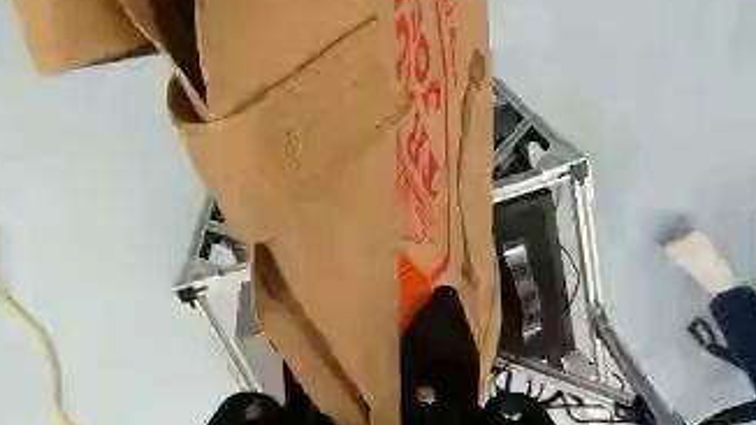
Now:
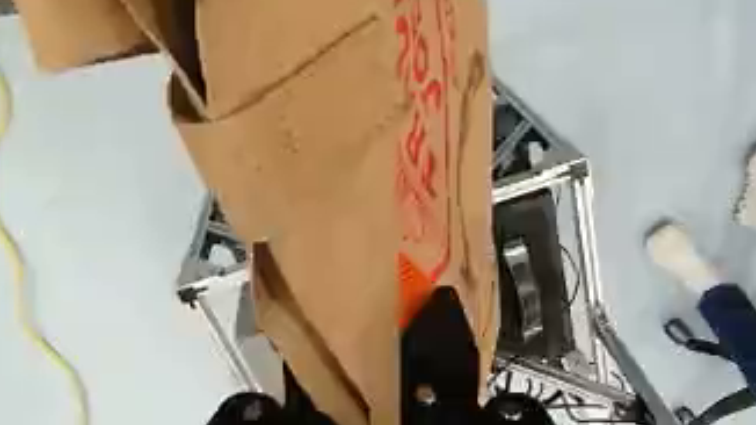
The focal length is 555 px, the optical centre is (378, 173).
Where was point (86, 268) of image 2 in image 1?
[55, 221]
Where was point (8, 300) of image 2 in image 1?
out of view
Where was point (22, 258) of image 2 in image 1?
out of view
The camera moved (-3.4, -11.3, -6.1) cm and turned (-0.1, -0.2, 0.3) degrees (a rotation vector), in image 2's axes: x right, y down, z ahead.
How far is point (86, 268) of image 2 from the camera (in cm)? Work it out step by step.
Match in image 1: (55, 221)
Lens distortion: small
With the camera's turn undone = (55, 221) rotated by (0.1, 0.2, -0.3) degrees = (58, 222)
Shift in y = 222 − 268 = -46 px
Pixels from centre = 222 − 173 = 49 px
Depth = (focal length × move down − pixels from centre × move ahead) / shift = (555 × (-11.3) − 49 × (-6.1)) / (-46) = (-6271.5 − (-298.9)) / (-46) = -5972.6 / (-46) = 129.8 cm
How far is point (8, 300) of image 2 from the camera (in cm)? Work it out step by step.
Match in image 1: out of view, so can't triangulate
Depth ≈ 130.2 cm
